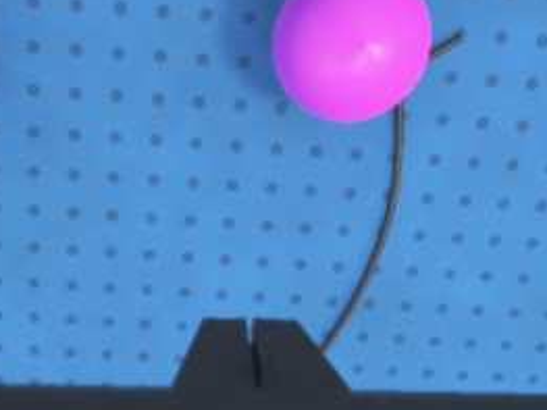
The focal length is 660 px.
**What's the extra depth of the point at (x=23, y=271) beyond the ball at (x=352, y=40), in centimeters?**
6.5 cm

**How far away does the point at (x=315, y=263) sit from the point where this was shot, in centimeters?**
33.0 cm

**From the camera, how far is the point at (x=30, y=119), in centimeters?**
29.2 cm

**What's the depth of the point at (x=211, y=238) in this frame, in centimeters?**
31.9 cm

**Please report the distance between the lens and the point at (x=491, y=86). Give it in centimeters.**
31.9 cm

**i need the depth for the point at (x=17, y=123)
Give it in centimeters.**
29.2 cm

